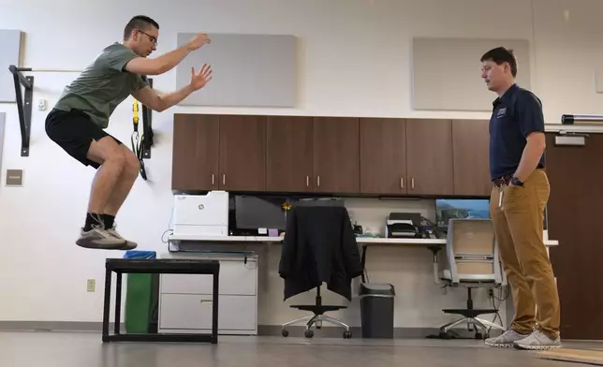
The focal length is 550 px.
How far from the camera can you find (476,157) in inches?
228

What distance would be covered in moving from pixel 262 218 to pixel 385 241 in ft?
4.18

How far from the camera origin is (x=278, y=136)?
5.76 metres

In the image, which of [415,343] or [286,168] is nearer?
[415,343]

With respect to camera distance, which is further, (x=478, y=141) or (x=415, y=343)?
(x=478, y=141)

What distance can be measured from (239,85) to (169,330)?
105 inches

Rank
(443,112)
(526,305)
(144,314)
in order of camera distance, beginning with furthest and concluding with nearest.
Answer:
(443,112)
(144,314)
(526,305)

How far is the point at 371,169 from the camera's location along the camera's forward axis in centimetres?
573

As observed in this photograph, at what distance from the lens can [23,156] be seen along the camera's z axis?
233 inches

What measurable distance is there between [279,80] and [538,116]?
341 cm

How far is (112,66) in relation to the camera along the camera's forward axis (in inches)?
115

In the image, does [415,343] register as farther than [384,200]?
No

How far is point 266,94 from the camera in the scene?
6039 millimetres

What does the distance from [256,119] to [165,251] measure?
67.0 inches

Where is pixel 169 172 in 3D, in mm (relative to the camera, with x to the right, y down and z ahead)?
(-1444, -117, 5945)

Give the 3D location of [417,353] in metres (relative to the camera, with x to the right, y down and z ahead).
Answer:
(0.61, 0.90, 2.88)

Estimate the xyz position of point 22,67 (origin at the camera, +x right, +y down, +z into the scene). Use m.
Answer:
(-3.07, -1.27, 6.00)

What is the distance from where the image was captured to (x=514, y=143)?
3.29 m

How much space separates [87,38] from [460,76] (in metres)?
4.20

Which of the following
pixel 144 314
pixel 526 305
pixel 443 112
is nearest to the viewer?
pixel 526 305

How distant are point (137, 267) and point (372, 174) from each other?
2.94 metres

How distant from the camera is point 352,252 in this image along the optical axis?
4938 mm

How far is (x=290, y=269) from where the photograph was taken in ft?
16.1
